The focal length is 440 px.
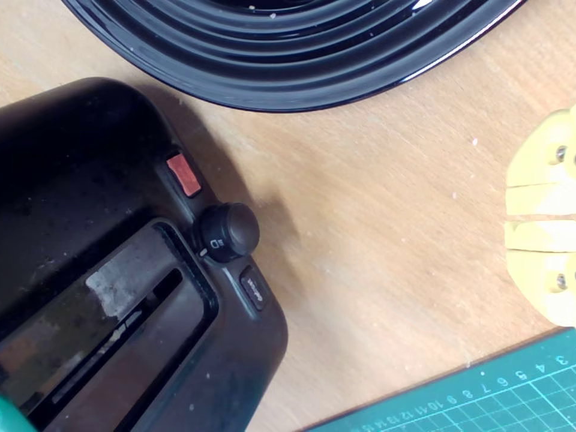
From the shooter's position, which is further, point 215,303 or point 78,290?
point 215,303

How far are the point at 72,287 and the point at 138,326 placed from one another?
0.038 meters

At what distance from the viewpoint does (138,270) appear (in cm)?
22.4

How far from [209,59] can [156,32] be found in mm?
38

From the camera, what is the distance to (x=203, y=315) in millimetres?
250

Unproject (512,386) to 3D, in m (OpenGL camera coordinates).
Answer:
(0.148, -0.112, -0.303)

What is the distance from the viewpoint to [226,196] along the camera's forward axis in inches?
12.94

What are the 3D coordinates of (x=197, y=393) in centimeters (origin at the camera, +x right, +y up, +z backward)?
(-4.8, -9.4, -23.4)

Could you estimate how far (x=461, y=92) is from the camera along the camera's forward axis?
23.4cm

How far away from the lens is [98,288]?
0.667ft

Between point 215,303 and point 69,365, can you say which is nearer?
point 69,365

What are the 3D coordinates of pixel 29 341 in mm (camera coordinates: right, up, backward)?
(-103, -50, -173)

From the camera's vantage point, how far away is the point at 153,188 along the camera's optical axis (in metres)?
0.246

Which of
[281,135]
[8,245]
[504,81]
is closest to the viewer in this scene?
[8,245]

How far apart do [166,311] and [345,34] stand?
0.168 m

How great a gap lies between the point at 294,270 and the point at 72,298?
177mm

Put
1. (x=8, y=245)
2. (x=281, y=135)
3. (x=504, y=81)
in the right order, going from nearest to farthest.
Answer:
(x=8, y=245)
(x=504, y=81)
(x=281, y=135)

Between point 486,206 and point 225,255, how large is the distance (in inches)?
5.88

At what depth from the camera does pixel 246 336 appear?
0.893ft

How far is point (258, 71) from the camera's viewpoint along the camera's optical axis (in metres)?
0.251

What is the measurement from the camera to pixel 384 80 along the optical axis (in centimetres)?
22.5

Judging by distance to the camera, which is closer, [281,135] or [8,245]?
[8,245]

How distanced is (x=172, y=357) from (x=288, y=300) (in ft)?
0.469
